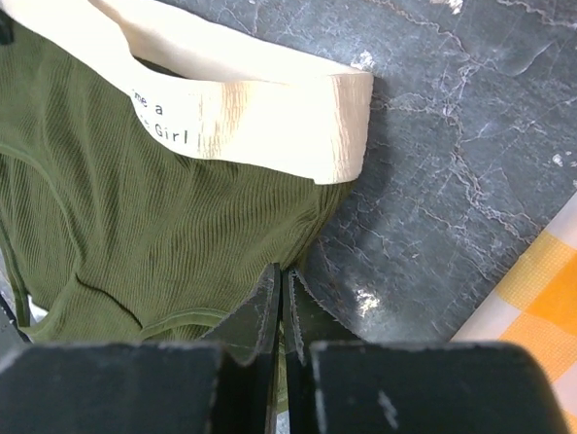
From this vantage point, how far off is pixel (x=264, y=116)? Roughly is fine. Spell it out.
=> One hundred fifty-eight millimetres
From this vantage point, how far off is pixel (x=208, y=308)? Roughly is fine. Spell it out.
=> Two hundred one millimetres
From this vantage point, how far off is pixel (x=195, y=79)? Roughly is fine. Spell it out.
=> One hundred seventy-six millimetres
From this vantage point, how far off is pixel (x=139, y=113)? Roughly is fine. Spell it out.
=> One hundred seventy-seven millimetres
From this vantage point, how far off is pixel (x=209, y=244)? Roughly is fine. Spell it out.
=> One hundred ninety-one millimetres
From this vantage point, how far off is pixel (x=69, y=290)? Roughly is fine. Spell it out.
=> Two hundred forty-two millimetres
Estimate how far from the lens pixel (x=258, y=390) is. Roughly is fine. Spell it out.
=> Forty-nine millimetres
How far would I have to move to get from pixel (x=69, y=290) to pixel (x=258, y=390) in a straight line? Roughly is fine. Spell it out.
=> Two hundred thirty-eight millimetres
